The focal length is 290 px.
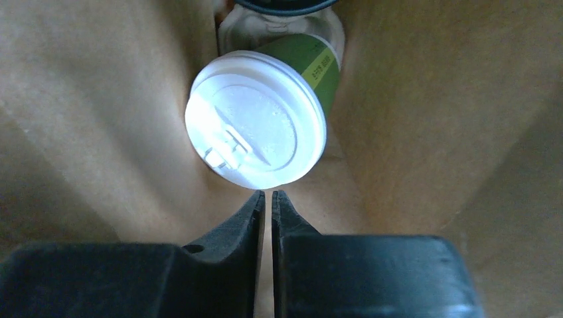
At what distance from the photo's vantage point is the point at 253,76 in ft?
0.47

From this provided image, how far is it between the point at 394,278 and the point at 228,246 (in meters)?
0.05

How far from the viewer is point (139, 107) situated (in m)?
0.15

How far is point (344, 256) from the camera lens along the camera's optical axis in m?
0.03

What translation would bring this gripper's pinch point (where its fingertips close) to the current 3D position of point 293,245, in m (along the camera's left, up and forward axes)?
(-0.009, 0.007, -0.114)

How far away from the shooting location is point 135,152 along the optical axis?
0.494ft

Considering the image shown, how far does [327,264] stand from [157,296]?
19mm

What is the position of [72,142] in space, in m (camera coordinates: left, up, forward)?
(0.087, 0.008, 0.118)

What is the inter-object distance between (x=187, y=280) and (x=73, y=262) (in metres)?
0.01

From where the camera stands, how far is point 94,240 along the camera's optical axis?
0.429 feet

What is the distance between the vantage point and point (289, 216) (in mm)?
104

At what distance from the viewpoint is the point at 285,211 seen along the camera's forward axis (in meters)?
0.11

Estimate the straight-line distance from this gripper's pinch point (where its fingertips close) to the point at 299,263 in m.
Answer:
0.12

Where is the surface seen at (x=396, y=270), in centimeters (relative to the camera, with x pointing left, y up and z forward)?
(-1.3, -1.2, 3.1)

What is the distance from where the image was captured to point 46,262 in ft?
0.10

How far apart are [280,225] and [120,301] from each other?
0.07 metres

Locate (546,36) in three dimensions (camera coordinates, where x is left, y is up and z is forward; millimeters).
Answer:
(-78, 37, 84)

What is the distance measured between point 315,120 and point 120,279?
0.12 meters

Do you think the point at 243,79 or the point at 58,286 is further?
the point at 243,79

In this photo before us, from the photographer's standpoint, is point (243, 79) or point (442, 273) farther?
point (243, 79)

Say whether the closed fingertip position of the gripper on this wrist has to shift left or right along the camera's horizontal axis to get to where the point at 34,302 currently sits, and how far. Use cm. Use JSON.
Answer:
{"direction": "left", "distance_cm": 1.7}

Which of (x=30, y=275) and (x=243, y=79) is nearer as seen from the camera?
(x=30, y=275)

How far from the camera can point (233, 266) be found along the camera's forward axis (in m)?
0.06

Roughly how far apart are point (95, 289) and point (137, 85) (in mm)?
135
